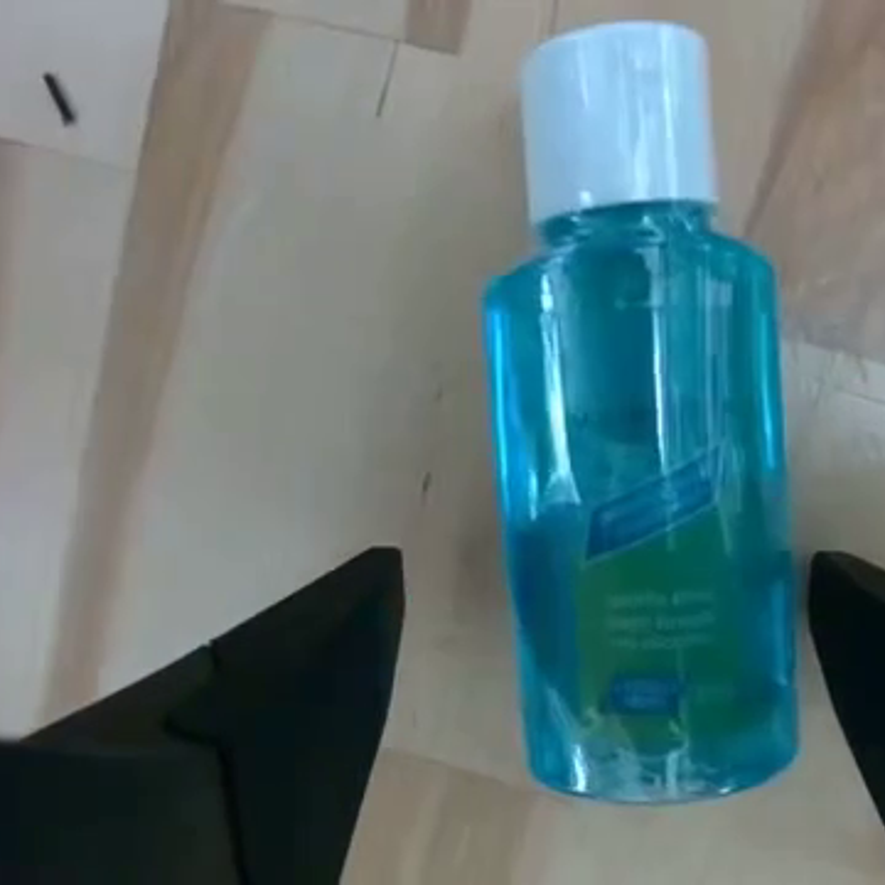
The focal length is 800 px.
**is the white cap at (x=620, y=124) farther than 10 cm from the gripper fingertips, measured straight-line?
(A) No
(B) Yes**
(A) No

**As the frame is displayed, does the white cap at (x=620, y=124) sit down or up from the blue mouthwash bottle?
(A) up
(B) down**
(A) up

